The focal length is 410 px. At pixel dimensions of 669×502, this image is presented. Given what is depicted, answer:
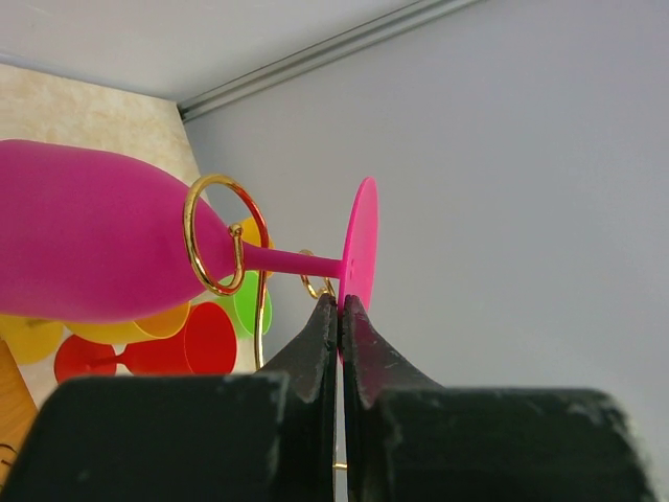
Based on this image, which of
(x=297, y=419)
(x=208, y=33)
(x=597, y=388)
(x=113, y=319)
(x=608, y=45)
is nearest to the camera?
(x=297, y=419)

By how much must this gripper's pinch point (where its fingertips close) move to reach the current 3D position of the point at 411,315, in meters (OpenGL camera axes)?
(0.132, -0.099, -0.609)

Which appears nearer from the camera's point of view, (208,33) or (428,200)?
(208,33)

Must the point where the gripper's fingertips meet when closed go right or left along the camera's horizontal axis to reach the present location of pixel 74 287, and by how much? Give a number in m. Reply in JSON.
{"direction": "left", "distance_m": 0.101}

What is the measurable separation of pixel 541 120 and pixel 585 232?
0.632ft

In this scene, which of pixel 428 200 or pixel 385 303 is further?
pixel 385 303

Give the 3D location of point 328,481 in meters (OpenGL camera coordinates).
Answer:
(-0.002, -0.039, -0.069)

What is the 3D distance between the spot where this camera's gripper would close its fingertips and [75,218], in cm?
10.4

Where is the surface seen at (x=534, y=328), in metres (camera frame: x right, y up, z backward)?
(0.338, -0.134, -0.703)

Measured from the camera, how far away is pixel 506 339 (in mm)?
720

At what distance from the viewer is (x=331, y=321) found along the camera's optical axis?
0.116 metres

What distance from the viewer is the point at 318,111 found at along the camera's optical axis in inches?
28.61

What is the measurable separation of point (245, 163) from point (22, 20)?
404 mm

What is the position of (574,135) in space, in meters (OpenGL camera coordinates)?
(0.367, 0.182, -0.632)

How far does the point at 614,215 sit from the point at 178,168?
71.2cm

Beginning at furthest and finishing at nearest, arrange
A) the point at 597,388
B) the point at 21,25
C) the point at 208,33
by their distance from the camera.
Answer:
1. the point at 597,388
2. the point at 208,33
3. the point at 21,25

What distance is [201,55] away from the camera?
0.606m

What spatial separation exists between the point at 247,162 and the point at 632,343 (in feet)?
2.442

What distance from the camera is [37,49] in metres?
0.456

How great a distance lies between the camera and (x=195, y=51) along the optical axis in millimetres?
585

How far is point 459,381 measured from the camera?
759 millimetres

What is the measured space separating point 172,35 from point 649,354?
0.864m

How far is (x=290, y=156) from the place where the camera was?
2.482 feet

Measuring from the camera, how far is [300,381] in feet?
0.245

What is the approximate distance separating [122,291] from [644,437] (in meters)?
0.867

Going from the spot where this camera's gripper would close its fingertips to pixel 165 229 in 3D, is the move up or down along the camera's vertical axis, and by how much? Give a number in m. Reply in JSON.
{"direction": "up", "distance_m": 0.028}

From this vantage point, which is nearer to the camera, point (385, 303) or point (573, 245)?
point (573, 245)
